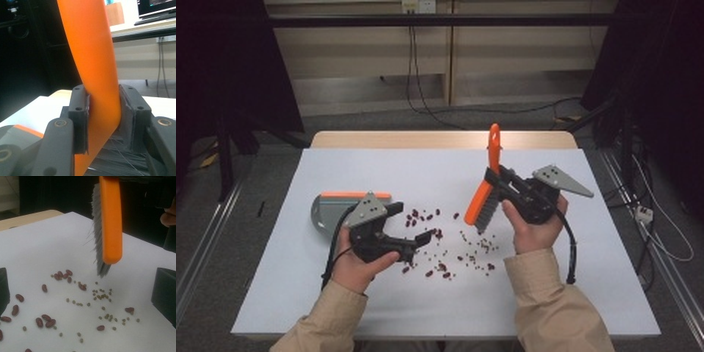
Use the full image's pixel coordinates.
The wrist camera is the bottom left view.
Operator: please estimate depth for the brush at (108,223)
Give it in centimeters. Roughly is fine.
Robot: 19 cm
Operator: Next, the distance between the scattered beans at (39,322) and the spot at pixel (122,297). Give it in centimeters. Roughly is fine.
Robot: 16 cm
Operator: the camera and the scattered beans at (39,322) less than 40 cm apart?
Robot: Yes
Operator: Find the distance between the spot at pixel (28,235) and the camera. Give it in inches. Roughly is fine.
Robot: 16 in
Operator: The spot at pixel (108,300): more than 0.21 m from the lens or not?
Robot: Yes
